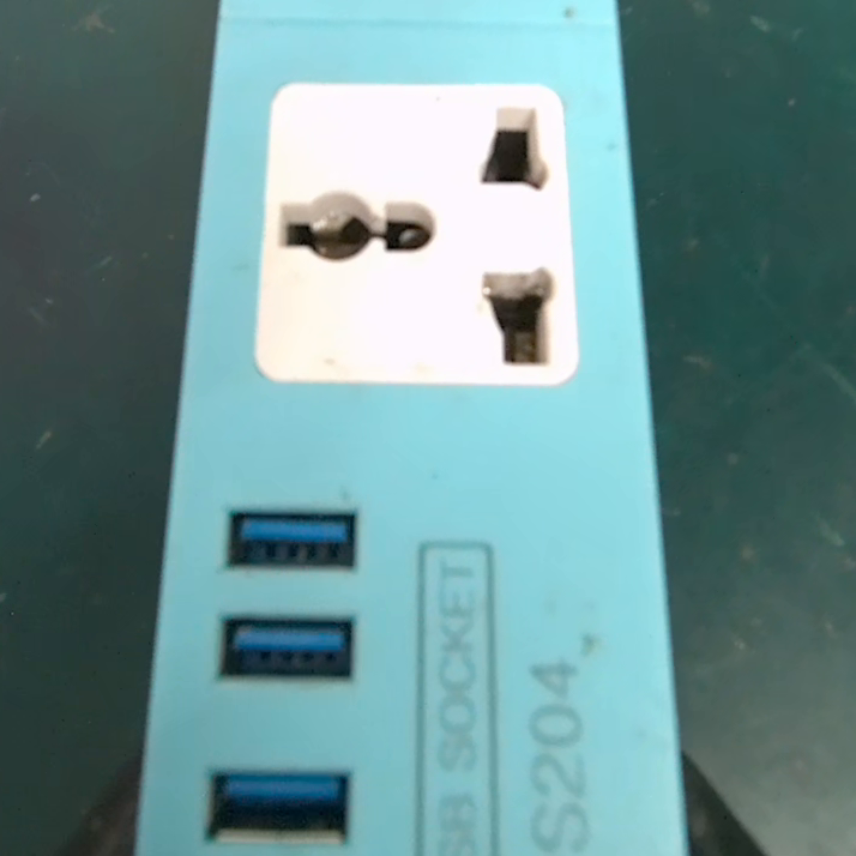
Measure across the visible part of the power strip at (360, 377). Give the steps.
Physical span ≈ 4.8 cm
Opposite edges: (182, 377), (647, 377)
Apparent span = 647 − 182 = 465 px
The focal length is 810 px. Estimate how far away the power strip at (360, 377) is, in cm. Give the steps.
Distance = focal length × physical span / apparent span = 810 × 4.8 / 465 = 8.4 cm
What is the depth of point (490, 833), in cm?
6.9
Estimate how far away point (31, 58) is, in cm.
13.4
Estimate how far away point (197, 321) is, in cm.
8.5
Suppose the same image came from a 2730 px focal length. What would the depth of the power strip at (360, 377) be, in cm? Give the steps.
Distance = focal length × physical span / apparent span = 2730 × 4.8 / 465 = 28.2 cm
